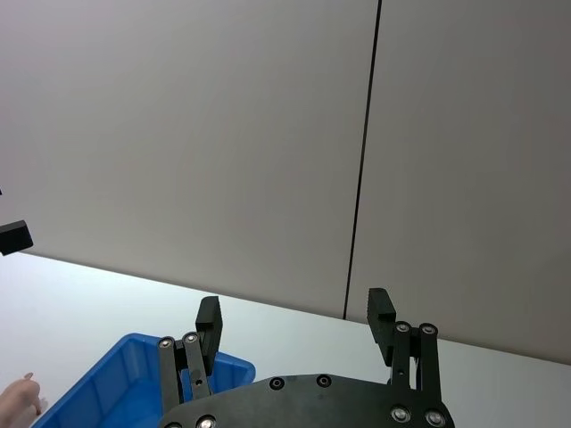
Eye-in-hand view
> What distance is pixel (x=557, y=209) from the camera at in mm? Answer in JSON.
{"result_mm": 438}
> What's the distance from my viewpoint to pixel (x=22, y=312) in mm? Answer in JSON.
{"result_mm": 583}
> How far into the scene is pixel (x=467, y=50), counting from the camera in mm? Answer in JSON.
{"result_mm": 405}
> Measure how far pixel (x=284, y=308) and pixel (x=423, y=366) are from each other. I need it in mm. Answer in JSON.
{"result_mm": 502}
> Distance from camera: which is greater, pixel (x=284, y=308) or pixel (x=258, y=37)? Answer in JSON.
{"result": "pixel (x=284, y=308)"}
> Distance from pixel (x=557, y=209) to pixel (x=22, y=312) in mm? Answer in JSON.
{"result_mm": 813}
